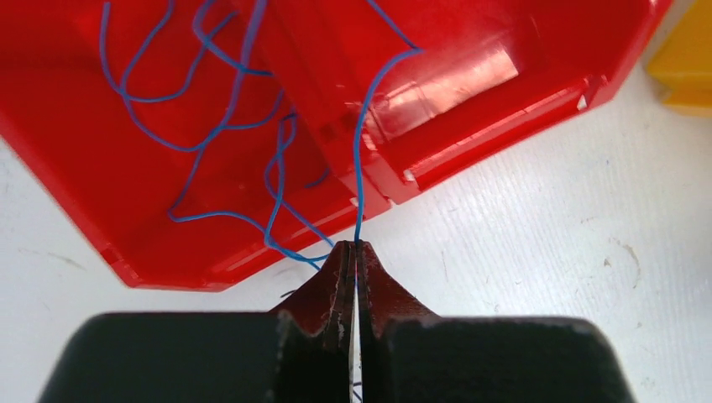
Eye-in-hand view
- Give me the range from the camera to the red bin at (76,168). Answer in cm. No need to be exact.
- 16 centimeters
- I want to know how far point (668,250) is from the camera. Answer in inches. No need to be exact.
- 9 inches
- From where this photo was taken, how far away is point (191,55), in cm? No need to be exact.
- 20 centimeters
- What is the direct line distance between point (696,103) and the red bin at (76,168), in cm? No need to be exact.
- 29 centimeters
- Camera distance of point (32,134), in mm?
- 146 millimeters
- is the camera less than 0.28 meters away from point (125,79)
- yep
